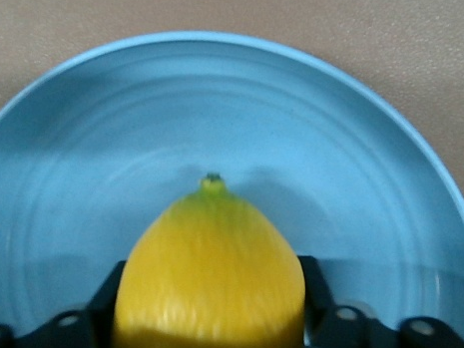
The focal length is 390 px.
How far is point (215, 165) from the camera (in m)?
0.144
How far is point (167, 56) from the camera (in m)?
0.129
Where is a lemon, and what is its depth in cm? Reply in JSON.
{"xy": [212, 287], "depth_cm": 9.9}
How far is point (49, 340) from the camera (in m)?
0.102
